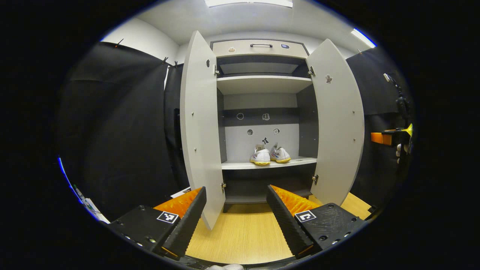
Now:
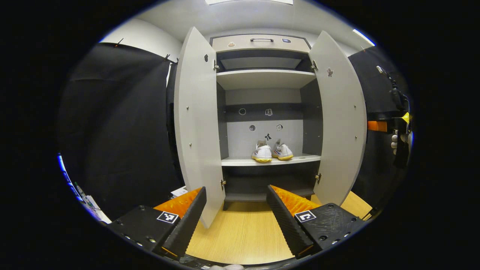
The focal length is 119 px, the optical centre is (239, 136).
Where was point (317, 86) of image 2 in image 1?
[313, 92]
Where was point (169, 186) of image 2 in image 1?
[168, 190]
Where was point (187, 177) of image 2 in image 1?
[193, 182]
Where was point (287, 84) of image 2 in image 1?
[284, 89]
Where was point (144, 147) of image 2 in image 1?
[142, 151]
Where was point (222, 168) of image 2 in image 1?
[223, 171]
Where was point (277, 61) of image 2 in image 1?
[275, 67]
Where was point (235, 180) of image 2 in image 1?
[235, 183]
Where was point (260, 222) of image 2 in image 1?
[261, 224]
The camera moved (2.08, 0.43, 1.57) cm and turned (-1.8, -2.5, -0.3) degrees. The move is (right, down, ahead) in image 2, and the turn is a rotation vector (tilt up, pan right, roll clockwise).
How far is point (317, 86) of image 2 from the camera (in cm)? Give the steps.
In image 1: (313, 92)
Lens distortion: too large to triangulate
Depth by eye ~ 43.8 cm
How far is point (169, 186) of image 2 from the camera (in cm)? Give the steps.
In image 1: (168, 190)
Lens distortion: too large to triangulate
Depth by eye ~ 89.4 cm
